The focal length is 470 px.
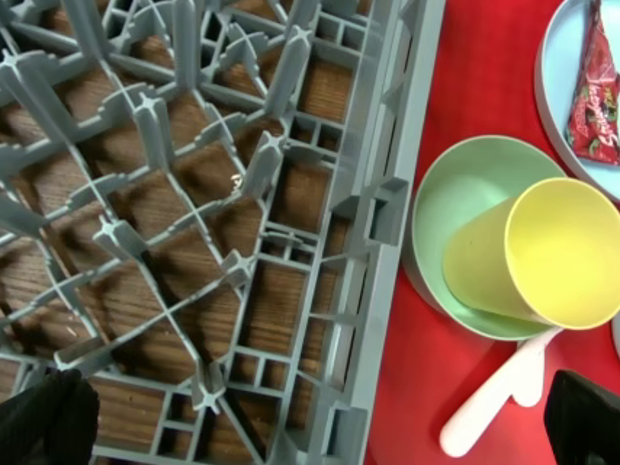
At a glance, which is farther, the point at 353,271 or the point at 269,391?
the point at 269,391

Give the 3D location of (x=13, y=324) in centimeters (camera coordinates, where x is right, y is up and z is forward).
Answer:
(-15.3, -4.8, 24.6)

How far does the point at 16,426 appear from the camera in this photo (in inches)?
2.89

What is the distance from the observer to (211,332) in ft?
0.876

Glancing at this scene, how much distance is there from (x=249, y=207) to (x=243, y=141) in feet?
0.131

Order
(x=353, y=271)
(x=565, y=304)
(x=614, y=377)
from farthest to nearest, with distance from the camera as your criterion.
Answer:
1. (x=614, y=377)
2. (x=565, y=304)
3. (x=353, y=271)

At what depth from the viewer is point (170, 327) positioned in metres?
0.261

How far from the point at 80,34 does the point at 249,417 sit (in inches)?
8.72

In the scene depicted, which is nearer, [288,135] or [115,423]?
[115,423]

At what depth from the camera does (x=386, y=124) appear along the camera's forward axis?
0.792ft

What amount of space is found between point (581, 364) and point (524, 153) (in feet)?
0.507

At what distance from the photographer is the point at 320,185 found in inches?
11.58

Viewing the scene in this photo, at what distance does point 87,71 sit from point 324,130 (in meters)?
0.142

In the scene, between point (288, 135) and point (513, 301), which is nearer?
point (513, 301)

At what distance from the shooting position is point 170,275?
10.55 inches

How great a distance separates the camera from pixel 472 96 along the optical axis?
1.093ft

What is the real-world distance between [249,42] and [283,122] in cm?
4.9

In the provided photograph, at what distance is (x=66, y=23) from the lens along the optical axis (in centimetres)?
27.4

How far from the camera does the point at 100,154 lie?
0.886 ft

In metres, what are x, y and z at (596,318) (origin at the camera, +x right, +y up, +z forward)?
(0.141, -0.043, 0.228)

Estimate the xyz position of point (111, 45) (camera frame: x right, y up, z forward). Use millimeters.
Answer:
(-111, 104, 263)

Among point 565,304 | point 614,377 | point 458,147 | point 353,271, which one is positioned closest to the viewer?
point 353,271

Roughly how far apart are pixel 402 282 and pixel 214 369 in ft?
0.412
